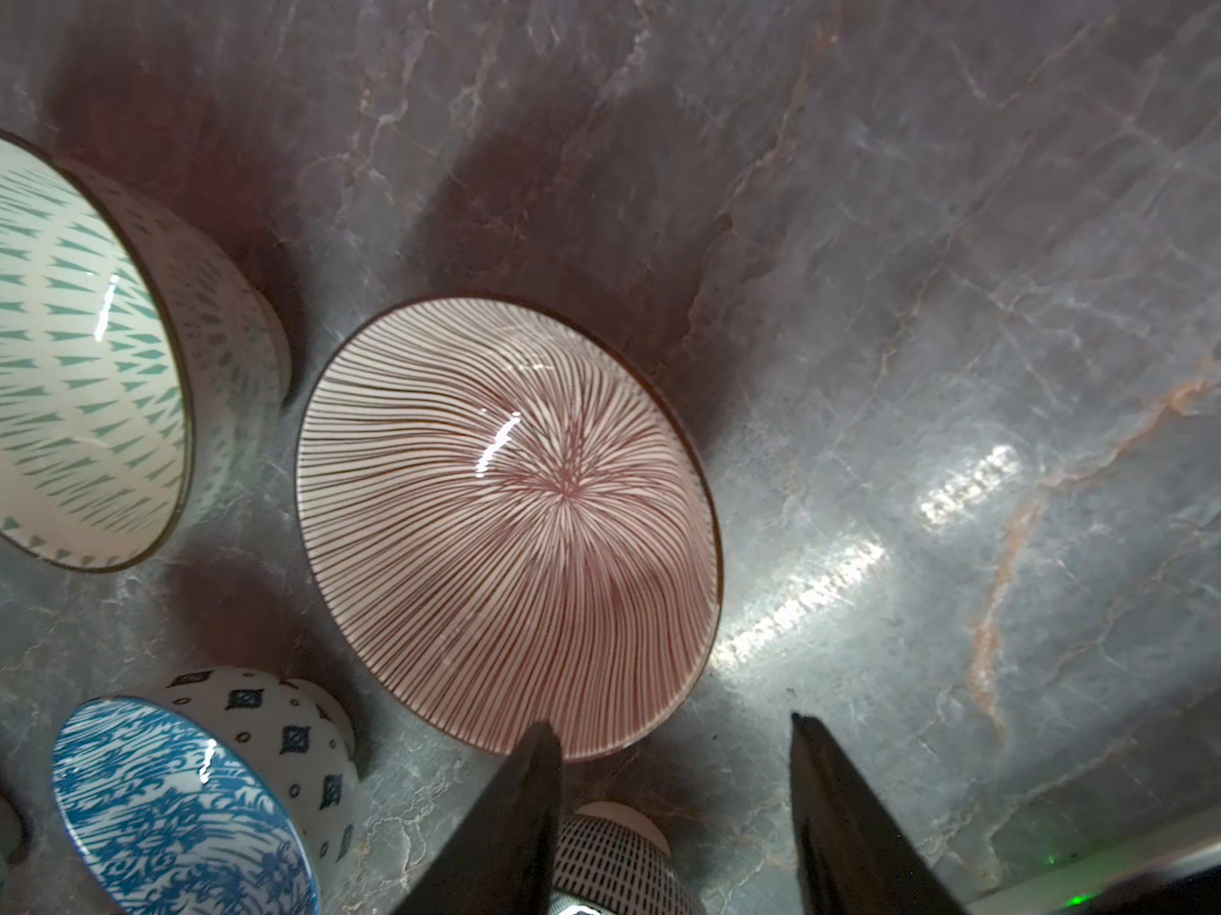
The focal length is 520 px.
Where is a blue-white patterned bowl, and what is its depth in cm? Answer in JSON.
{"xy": [204, 772], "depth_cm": 23.5}
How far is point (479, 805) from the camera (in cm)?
7.4
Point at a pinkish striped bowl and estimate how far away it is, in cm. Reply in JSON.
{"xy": [509, 524], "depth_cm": 17.8}
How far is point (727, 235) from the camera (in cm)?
15.5
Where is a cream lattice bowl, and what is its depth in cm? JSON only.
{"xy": [111, 359], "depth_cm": 19.4}
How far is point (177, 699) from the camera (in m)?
0.178
